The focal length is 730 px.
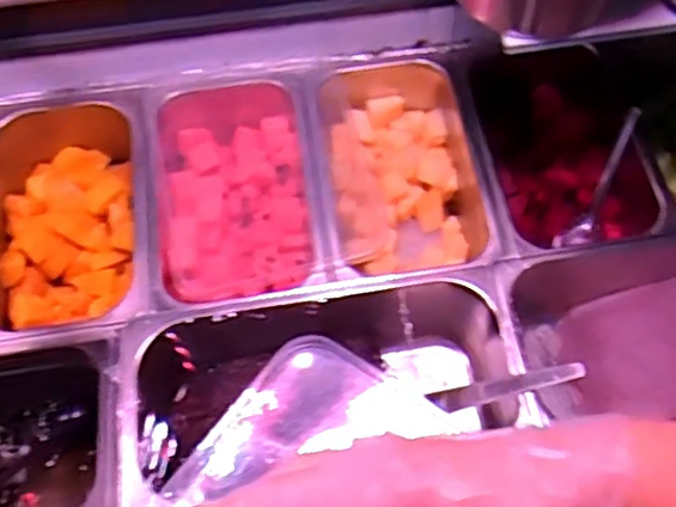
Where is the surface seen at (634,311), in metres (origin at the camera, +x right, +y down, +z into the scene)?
(0.272, 0.053, 0.662)

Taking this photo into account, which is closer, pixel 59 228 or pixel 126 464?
pixel 126 464

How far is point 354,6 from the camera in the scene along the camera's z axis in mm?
747

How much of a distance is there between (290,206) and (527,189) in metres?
0.239

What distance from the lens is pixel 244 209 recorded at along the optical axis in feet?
2.414

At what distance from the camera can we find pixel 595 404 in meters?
0.653

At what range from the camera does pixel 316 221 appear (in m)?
0.671

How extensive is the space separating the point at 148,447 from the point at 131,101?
34.5 centimetres

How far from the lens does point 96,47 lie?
2.611ft

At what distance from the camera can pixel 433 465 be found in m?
0.264

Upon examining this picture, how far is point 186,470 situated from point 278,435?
7.3 cm

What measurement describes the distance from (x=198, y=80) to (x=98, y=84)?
0.104 metres

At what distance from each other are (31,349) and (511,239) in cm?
42.9

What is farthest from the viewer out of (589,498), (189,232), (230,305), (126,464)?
(189,232)

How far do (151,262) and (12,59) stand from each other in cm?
29.2

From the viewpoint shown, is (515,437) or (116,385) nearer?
(515,437)

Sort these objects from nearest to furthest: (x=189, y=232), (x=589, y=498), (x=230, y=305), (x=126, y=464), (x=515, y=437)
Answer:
1. (x=589, y=498)
2. (x=515, y=437)
3. (x=126, y=464)
4. (x=230, y=305)
5. (x=189, y=232)

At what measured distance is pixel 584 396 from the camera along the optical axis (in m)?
0.659

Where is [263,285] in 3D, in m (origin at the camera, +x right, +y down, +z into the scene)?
(-0.069, 0.030, 0.689)

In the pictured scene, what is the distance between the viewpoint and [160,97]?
0.739 m

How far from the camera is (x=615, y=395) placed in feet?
2.116

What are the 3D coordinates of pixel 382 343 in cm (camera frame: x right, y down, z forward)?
(4.2, 8.6, 69.8)

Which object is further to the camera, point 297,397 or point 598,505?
point 297,397
